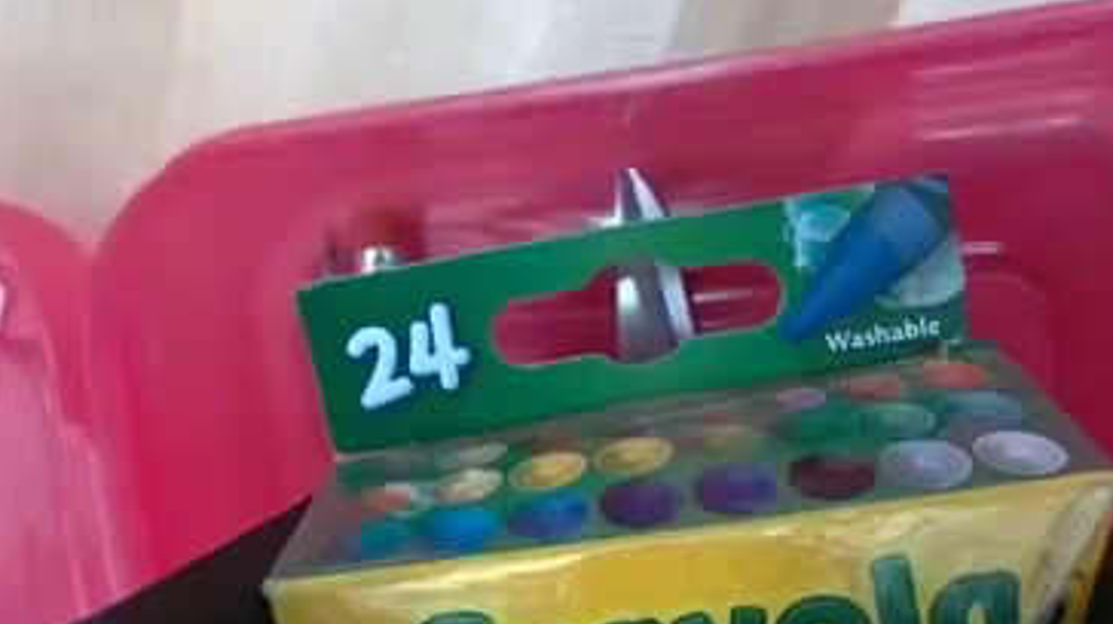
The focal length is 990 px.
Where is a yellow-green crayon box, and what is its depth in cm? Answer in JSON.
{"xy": [683, 610], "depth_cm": 7.9}
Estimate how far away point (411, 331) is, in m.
0.104
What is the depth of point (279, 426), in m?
0.147
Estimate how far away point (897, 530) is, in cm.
7.7
